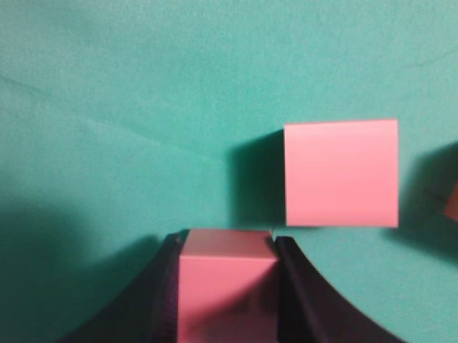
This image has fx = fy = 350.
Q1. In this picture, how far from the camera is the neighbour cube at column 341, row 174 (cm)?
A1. 9.9 centimetres

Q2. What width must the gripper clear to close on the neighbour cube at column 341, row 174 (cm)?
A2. 3.1 centimetres

